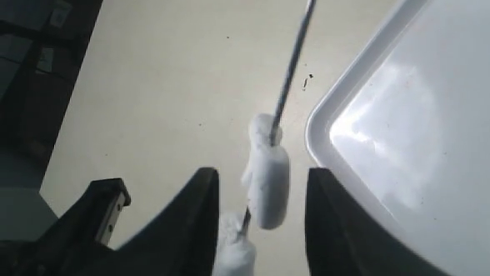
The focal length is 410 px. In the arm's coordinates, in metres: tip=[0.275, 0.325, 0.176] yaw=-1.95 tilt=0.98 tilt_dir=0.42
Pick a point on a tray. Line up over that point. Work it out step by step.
Tray: pixel (422, 129)
Where the gripper would land: (488, 202)
Error right in the image ≈ -0.036 m
Error up in the image ≈ 0.047 m
Image right, in the arm's axes = (cos(yaw), sin(yaw)) = (cos(-1.95), sin(-1.95)) = (-0.370, -0.929)
Image up, in the arm's axes = (-sin(yaw), cos(yaw)) = (0.929, -0.370)
Move = error right × image right + error up × image up = -0.036 × (-0.370, -0.929) + 0.047 × (0.929, -0.370) = (0.057, 0.016) m
Target = tip + move = (0.275, 0.325) + (0.057, 0.016) = (0.332, 0.341) m
Length of the move = √(0.057² + 0.016²) = 0.059 m
Lined up before moving (within 0.02 m)? 0.059 ≥ 0.02, so no
